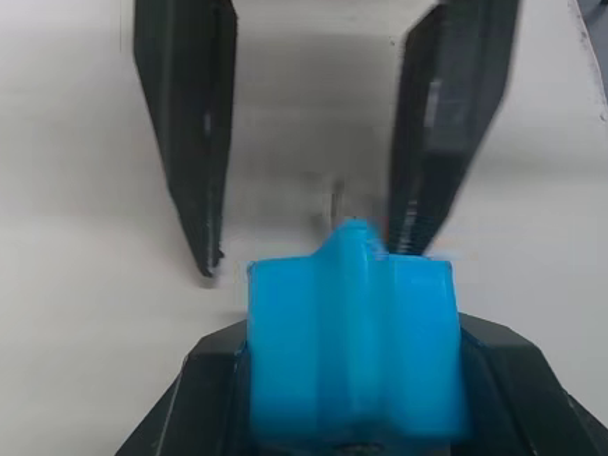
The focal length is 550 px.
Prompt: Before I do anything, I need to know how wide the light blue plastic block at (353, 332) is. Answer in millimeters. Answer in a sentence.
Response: The true width of the light blue plastic block at (353, 332) is 30 mm.

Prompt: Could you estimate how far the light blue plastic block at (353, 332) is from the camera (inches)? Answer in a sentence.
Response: In this image, the depth of the light blue plastic block at (353, 332) is roughly 2.9 in.

